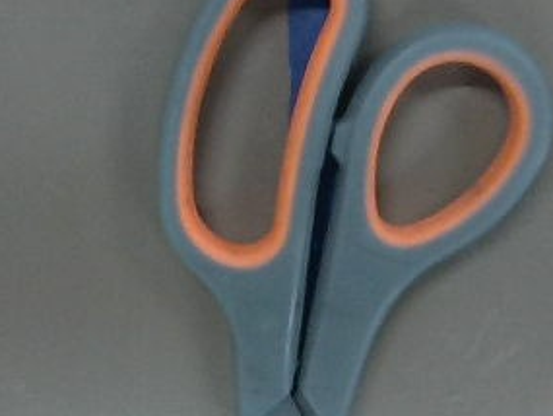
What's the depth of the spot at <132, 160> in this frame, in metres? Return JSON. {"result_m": 0.193}
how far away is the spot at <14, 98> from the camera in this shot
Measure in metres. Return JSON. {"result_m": 0.190}
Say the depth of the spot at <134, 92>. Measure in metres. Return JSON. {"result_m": 0.190}
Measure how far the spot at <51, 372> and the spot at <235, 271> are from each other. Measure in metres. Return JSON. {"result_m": 0.049}
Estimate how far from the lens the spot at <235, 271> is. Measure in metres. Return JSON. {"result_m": 0.191}
